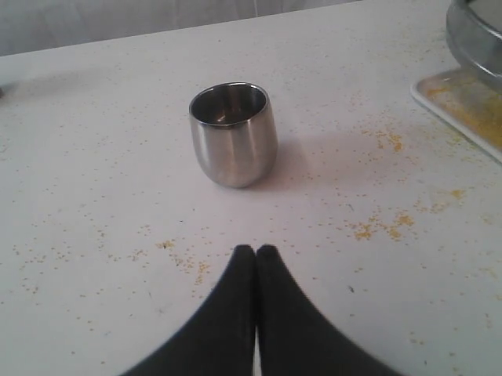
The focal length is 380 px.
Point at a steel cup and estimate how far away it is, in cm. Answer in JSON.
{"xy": [233, 133], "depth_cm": 30.4}
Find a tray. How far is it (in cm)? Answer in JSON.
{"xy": [463, 106], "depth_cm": 40.2}
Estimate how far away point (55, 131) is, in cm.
46.3
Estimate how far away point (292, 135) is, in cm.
40.4
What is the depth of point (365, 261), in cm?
28.0
